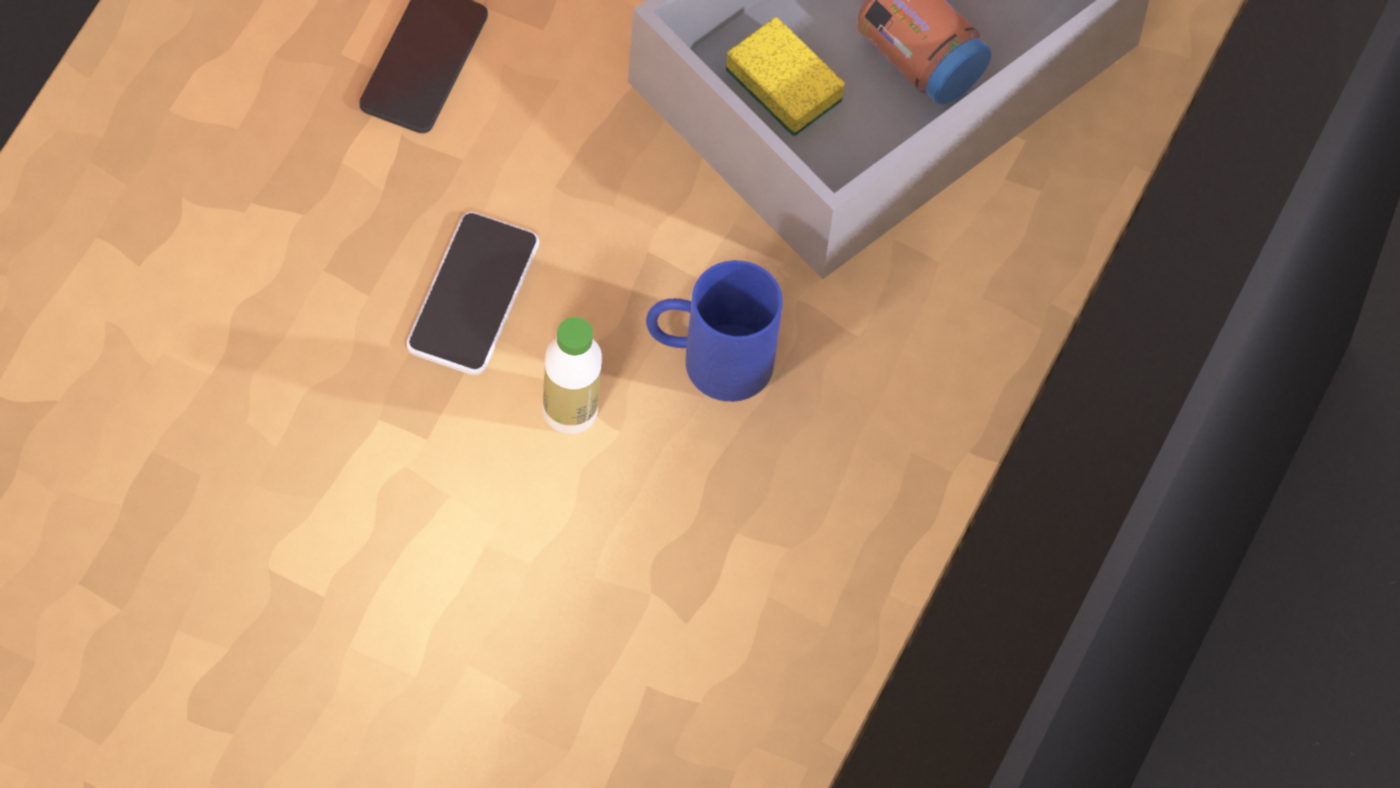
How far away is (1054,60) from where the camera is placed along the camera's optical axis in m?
4.504

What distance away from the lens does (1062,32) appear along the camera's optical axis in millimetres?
4486

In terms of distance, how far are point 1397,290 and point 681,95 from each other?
4.341ft

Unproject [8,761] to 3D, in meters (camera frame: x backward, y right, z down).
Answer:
(-4.240, -0.567, 0.301)

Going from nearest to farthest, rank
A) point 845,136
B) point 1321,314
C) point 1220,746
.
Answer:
point 845,136, point 1321,314, point 1220,746

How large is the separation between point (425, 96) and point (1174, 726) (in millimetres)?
1213

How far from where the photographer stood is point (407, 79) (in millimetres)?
4559

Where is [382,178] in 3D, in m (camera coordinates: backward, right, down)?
(-4.520, -0.278, -0.188)

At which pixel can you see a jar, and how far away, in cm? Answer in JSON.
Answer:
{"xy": [926, 44], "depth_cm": 453.1}

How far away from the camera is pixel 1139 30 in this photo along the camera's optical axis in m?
4.601

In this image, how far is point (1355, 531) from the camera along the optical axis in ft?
17.811

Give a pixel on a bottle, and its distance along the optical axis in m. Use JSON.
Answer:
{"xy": [572, 377], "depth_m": 4.325}

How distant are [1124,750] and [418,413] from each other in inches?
35.25

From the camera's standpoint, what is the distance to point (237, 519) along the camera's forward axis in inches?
171.47

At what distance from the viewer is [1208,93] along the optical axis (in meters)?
5.675

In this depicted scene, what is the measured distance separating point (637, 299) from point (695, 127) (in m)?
0.165

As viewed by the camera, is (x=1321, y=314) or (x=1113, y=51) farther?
(x=1321, y=314)

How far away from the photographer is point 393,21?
180.97 inches

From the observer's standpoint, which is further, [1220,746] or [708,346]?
[1220,746]
